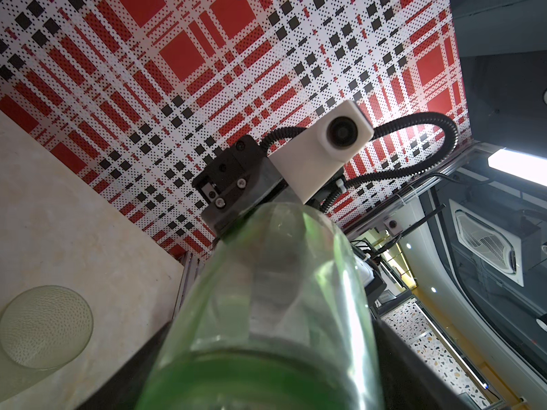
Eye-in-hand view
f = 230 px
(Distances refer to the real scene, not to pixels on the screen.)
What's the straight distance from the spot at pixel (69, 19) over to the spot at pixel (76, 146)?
0.238 meters
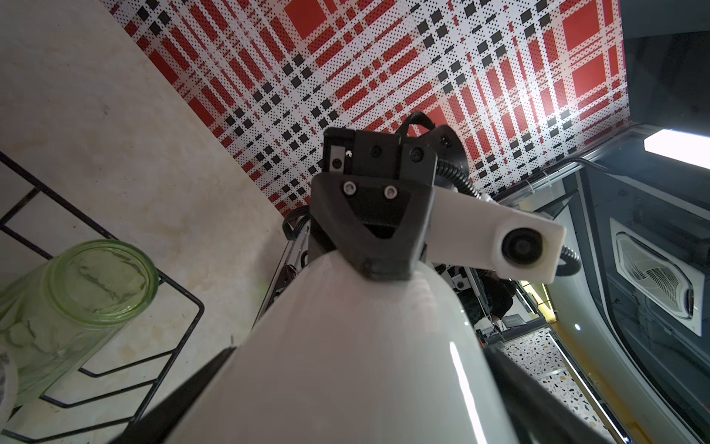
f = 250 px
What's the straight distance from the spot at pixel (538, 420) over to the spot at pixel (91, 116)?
0.586 meters
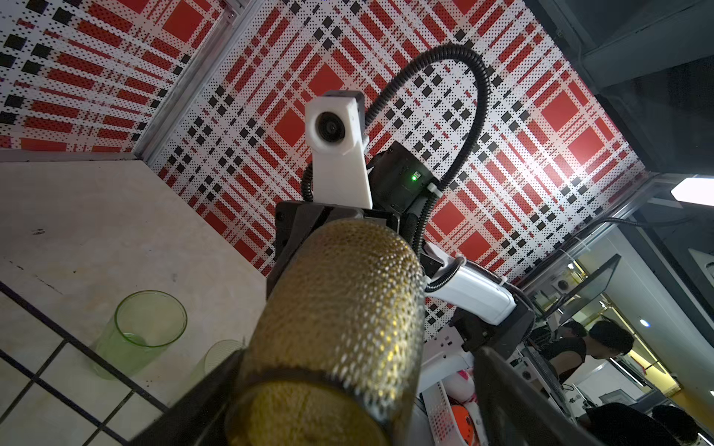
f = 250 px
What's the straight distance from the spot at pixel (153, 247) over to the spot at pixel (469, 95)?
0.800 meters
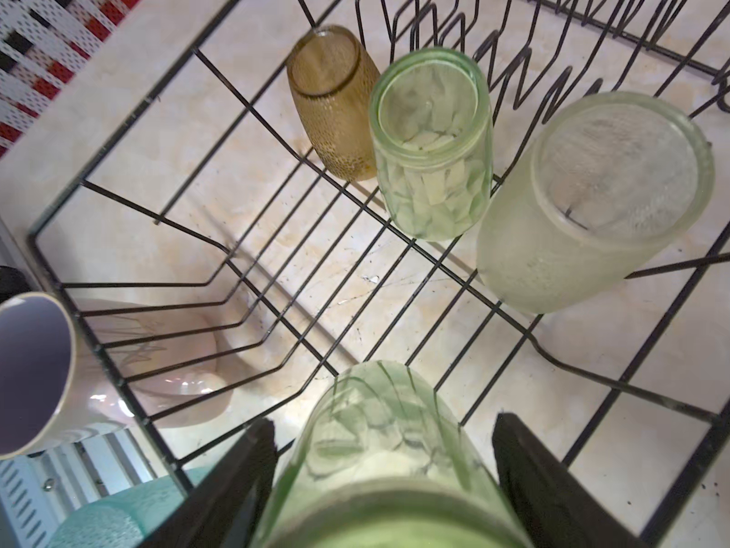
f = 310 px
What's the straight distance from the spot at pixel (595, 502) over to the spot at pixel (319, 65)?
0.225 meters
